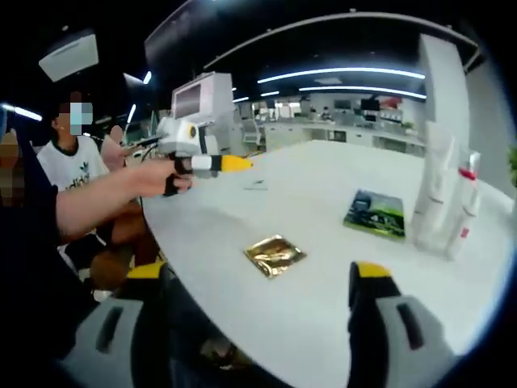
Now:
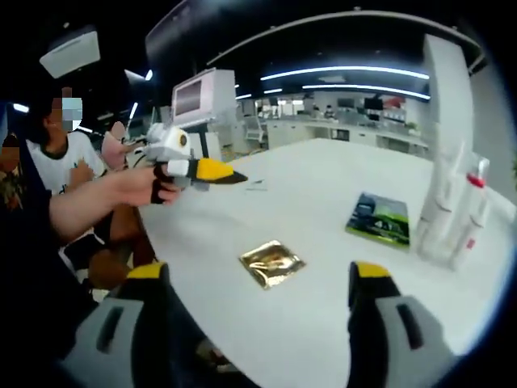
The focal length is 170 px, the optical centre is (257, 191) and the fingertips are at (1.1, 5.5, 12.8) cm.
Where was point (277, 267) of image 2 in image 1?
[280, 258]
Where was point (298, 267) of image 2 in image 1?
[299, 257]
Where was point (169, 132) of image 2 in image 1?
[179, 125]
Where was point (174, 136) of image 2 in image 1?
[184, 129]
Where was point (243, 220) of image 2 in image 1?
[245, 217]
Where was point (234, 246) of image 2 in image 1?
[238, 241]
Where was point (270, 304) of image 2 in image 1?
[273, 293]
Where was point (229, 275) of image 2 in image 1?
[234, 267]
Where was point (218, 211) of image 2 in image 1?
[221, 208]
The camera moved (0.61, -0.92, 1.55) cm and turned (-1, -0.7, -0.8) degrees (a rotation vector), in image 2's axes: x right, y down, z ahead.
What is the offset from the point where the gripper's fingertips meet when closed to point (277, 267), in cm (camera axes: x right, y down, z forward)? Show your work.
Same point in image 1: (280, 258)
Lens distortion: too large to triangulate
Depth by eye ≈ 19.2 cm
Right of the camera ≈ 2.3 cm
Down from the camera ≈ 9.3 cm
From the fingertips = (right, down, depth) - fingertips = (2.3, 9.3, 19.2) - (1.1, 5.5, 12.8) = (1.2, 3.8, 6.4) cm
If I closed now, would that point be between the fingertips? no
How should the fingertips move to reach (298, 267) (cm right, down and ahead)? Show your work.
Same point in image 1: (299, 257)
Lens distortion: small
Corrected for the turn = (299, 257) rotated by (1, 0.7, 0.8) degrees = (300, 254)
Shift in y = 254 - 267 = -13 px
Pixels from centre = 254 - 191 = 63 px
Depth = (focal length * move down - pixels from centre * move ahead) / shift = (170 * (-0.92) - 63 * 1.55) / (-13) = (-156.4 - 97.65) / (-13) = -254.05 / (-13) = 19.5 cm
Right of the camera ≈ 5.1 cm
Down from the camera ≈ 9.5 cm
From the fingertips = (right, down, depth) - fingertips = (5.1, 9.5, 19.5) - (1.1, 5.5, 12.8) = (4.0, 4.0, 6.7) cm
If I closed now, would that point be between the fingertips? no
